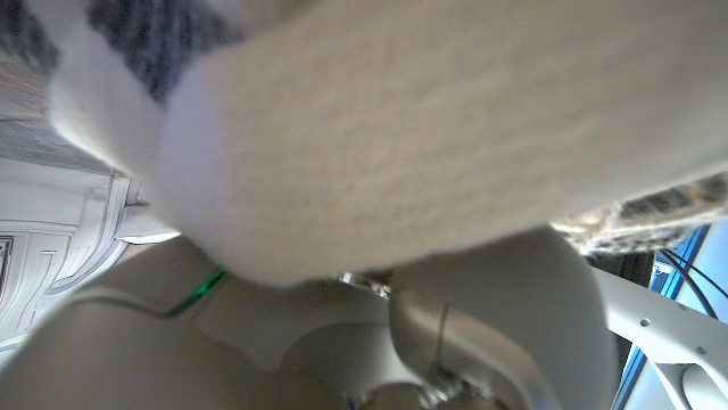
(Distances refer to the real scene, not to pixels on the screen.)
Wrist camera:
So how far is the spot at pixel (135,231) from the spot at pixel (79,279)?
12.7 cm.
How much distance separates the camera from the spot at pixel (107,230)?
46.8 cm.
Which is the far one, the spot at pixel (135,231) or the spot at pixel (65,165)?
The spot at pixel (135,231).
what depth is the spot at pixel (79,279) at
49.4 cm.
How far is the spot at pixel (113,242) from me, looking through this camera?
49.2 cm.
